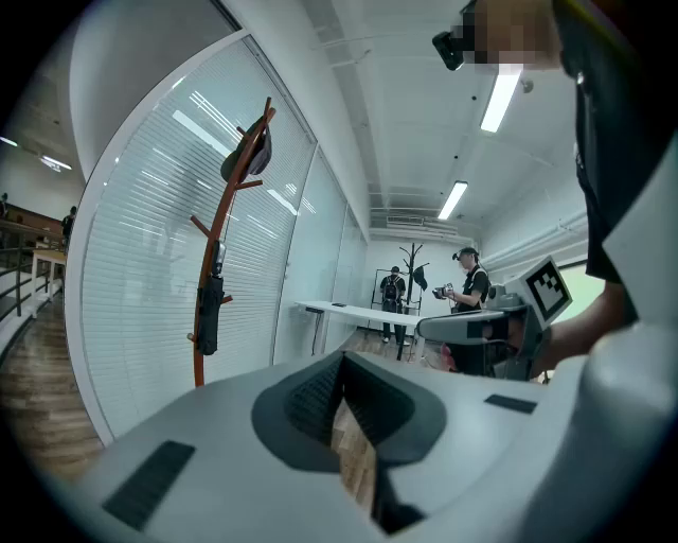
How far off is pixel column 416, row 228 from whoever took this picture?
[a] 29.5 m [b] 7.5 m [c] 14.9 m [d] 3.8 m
d
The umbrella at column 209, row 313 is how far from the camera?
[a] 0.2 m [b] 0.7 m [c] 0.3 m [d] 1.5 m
c
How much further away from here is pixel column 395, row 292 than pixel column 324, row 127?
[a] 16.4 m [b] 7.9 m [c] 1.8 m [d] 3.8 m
c
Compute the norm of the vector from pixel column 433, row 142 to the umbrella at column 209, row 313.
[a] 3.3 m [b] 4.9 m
a
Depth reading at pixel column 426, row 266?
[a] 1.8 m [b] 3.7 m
b
